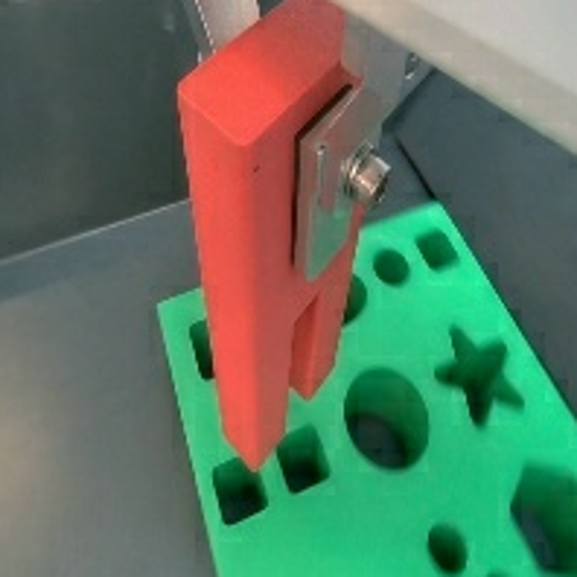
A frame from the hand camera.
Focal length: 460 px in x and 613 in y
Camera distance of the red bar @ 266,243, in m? 0.13 m
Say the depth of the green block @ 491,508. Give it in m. 0.26 m
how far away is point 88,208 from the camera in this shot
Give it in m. 0.39 m
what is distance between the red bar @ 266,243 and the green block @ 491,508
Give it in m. 0.21 m
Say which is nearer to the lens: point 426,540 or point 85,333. point 426,540
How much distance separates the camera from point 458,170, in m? 0.43 m
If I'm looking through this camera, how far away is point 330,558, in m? 0.24 m
